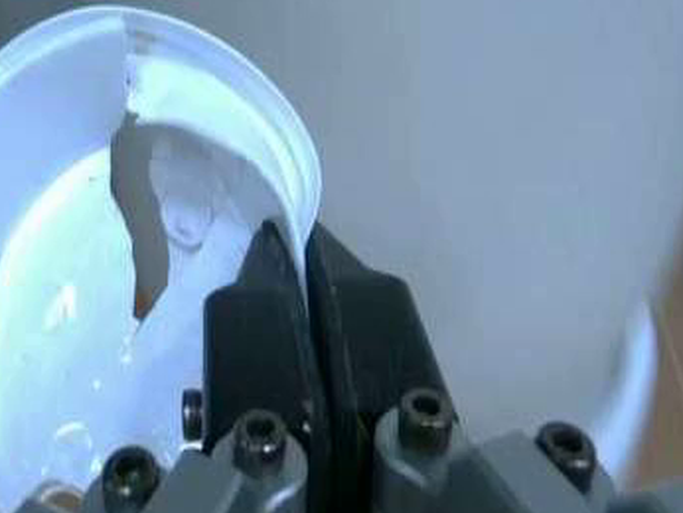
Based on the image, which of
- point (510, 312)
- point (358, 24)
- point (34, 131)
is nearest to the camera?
point (34, 131)

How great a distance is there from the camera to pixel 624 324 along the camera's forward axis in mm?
391

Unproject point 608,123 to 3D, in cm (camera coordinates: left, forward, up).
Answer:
(-11.4, 29.9, 4.3)

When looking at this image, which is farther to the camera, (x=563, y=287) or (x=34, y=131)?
(x=563, y=287)

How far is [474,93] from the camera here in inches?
10.62

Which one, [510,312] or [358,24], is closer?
[358,24]

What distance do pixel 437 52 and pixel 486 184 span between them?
0.054m

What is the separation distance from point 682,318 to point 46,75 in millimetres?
659

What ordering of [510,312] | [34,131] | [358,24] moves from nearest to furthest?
[34,131] → [358,24] → [510,312]

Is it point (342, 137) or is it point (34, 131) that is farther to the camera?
point (342, 137)

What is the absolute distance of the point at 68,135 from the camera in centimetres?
16.1

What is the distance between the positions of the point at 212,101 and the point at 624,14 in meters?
0.192

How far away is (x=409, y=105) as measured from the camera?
269 mm

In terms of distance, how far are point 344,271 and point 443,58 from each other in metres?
0.148

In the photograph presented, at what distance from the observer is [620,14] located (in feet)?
0.903

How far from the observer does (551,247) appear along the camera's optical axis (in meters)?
0.319

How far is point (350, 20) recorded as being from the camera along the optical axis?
0.830 feet

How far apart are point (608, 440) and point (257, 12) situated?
0.327 metres

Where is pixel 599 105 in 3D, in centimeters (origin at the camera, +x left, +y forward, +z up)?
(-10.7, 29.2, 4.8)

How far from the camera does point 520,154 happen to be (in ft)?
0.947

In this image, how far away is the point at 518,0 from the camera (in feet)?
0.841

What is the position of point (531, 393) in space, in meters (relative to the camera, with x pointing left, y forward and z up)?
(-0.101, 0.366, -0.056)

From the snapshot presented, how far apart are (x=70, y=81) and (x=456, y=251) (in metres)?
0.194
